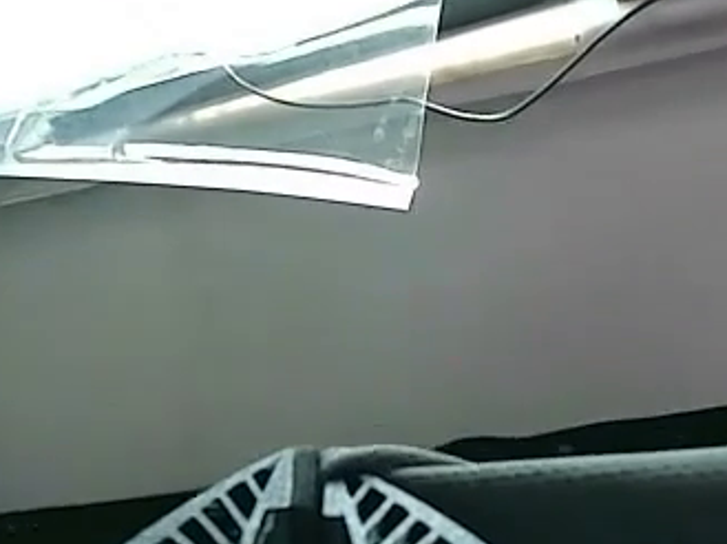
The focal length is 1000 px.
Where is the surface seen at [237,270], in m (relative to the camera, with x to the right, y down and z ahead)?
(-0.073, -0.001, 0.584)

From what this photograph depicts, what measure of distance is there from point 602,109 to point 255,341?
0.245 m

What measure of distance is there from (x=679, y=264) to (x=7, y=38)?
41.0cm

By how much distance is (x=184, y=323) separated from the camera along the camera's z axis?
608 mm

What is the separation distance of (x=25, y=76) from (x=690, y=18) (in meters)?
0.354

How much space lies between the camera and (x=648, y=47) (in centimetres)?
48.2

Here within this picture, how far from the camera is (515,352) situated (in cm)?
59.3

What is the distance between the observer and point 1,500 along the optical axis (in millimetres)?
706

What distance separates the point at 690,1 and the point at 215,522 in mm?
427

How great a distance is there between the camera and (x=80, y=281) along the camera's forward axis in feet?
1.972

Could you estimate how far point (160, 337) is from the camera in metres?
0.615

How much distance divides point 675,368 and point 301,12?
0.295 meters

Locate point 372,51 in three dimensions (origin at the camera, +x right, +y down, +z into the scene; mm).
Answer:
(4, -110, 506)

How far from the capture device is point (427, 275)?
571mm

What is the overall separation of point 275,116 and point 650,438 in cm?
30.5

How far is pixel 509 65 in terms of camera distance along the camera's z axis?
493 mm

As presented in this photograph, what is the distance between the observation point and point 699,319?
1.865ft

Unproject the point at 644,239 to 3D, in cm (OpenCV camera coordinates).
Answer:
(15.3, -1.7, 54.7)
